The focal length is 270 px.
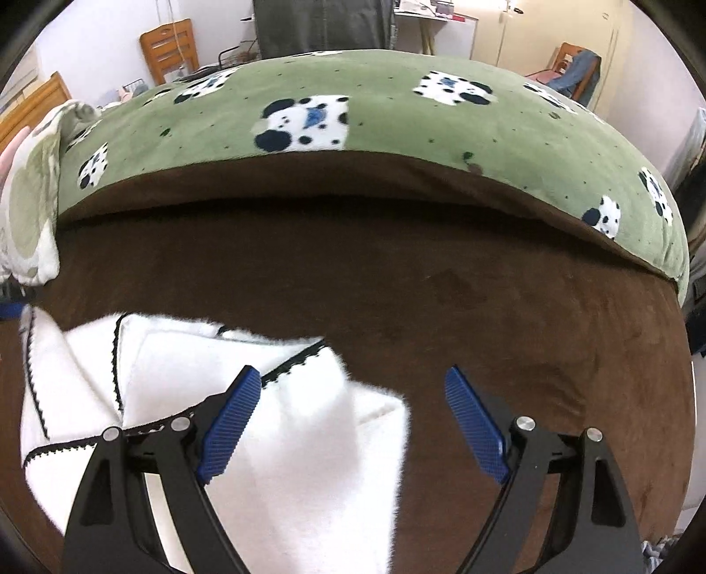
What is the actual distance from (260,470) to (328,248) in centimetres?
22.1

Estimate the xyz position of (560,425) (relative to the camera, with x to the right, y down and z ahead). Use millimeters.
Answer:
(206, 127, 188)

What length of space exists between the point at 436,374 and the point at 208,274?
0.251m

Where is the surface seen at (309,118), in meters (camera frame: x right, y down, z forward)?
(-0.041, -0.171, 0.222)

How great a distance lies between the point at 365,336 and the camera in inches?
9.36

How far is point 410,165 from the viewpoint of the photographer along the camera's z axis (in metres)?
0.226

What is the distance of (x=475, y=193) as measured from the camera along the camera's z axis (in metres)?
0.239

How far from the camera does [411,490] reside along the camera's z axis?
0.565ft

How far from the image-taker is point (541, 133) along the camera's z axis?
0.220m

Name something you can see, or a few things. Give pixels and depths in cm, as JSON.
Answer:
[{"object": "green blanket", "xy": [397, 119], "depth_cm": 21.7}]

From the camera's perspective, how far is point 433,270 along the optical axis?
0.271 m

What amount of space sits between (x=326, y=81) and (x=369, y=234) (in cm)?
19.1

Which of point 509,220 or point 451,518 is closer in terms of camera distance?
point 451,518

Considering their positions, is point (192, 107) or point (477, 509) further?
point (192, 107)

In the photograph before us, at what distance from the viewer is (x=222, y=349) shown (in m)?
0.217

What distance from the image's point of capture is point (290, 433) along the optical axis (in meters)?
0.174

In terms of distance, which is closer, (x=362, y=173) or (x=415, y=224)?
(x=362, y=173)

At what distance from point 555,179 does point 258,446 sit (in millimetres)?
382
